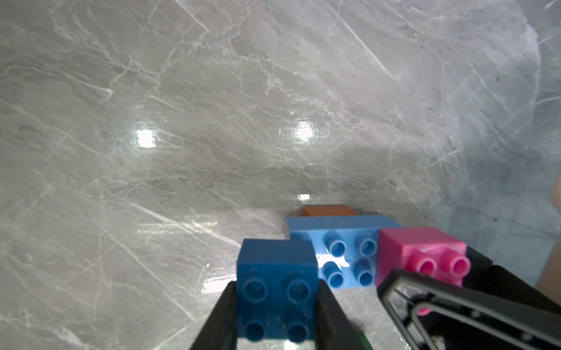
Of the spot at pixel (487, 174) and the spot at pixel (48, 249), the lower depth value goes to the spot at pixel (48, 249).
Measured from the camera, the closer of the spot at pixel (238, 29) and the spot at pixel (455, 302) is the spot at pixel (455, 302).
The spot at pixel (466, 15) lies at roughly 0.151 m from the camera.
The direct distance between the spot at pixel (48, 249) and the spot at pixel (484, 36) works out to 0.325 m.
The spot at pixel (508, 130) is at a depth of 0.165 m.
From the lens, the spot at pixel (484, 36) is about 0.154 m away.
